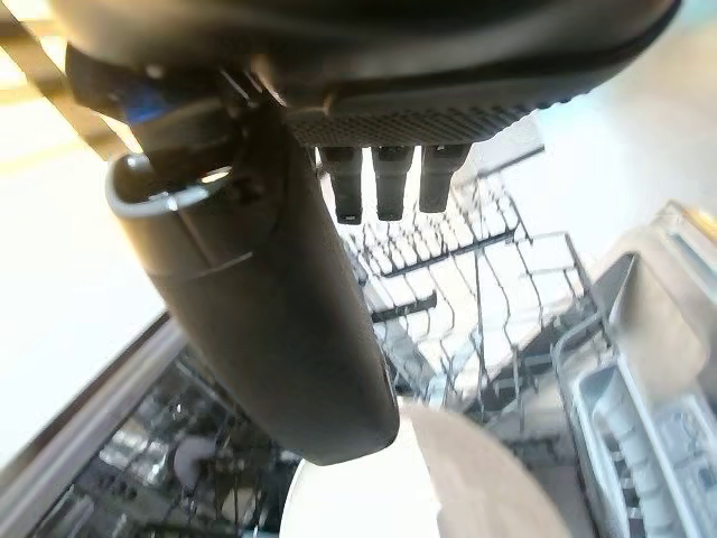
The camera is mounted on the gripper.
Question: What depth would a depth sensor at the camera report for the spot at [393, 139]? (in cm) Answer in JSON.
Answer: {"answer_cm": 7.5}

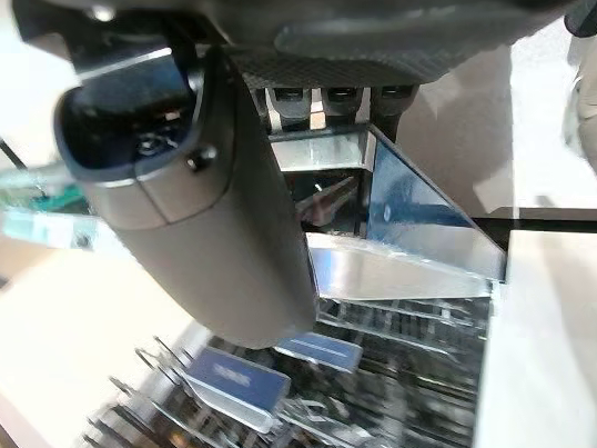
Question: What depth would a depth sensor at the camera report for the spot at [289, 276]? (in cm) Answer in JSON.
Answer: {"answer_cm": 8.1}

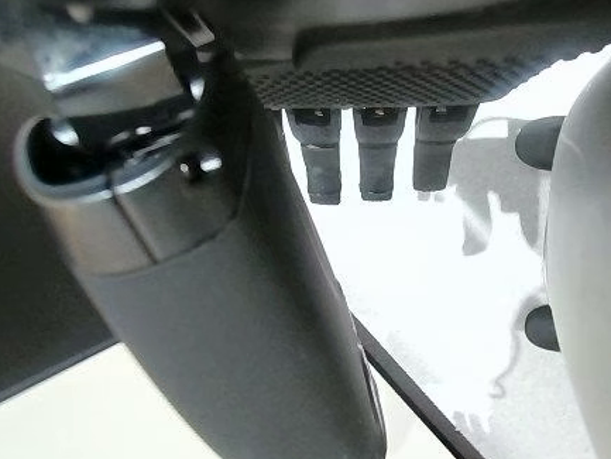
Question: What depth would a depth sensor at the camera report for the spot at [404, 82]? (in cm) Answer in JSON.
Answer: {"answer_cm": 7.4}

